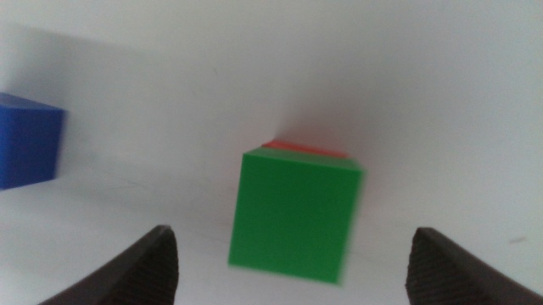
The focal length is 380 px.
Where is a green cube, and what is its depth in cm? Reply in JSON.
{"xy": [299, 185], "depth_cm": 17.4}
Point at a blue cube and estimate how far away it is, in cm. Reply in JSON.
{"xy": [30, 119], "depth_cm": 25.4}
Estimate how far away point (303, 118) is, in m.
0.267
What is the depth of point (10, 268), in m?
0.301
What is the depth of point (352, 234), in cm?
26.7
